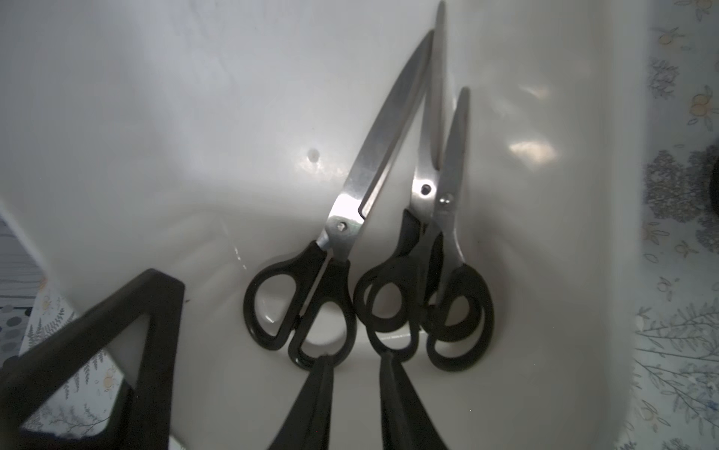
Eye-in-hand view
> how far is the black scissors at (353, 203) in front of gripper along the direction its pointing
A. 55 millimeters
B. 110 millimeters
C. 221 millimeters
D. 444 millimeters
A. 55 millimeters
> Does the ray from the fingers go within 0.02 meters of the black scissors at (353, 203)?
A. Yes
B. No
B. No
